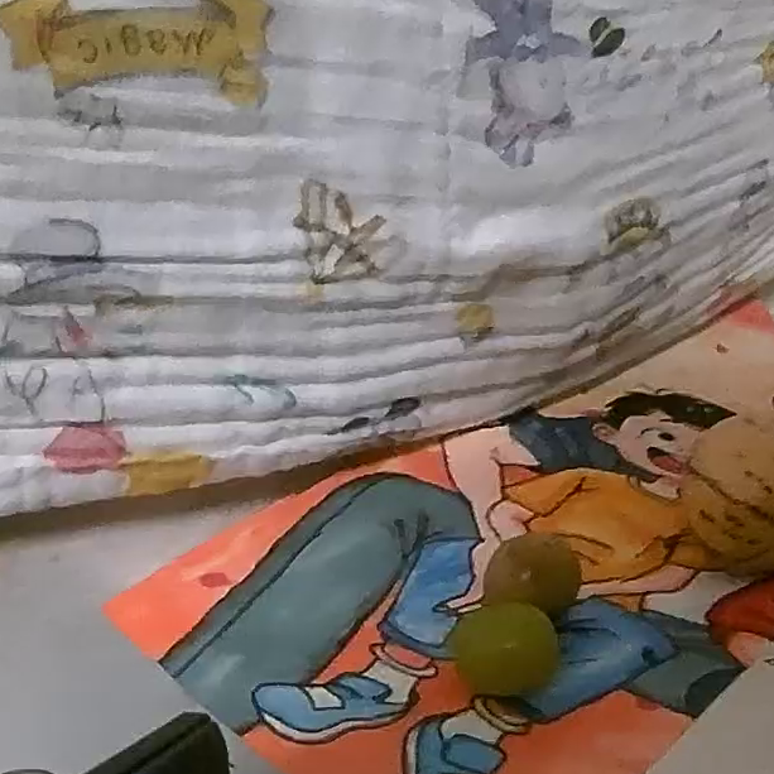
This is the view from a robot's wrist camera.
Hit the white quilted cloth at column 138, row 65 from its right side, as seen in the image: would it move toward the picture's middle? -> no
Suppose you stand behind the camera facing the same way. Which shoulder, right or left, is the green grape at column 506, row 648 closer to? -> right
